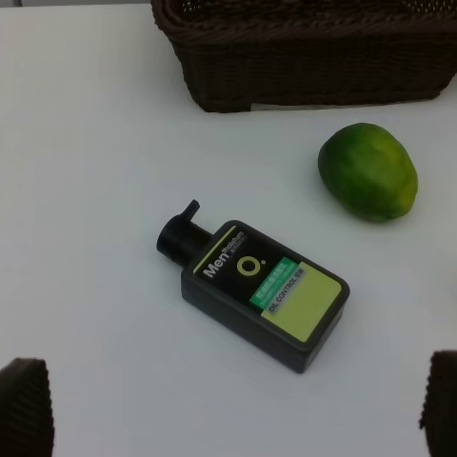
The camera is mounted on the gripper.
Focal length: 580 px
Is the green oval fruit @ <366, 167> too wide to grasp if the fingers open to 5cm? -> Yes.
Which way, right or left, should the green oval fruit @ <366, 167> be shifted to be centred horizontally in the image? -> left
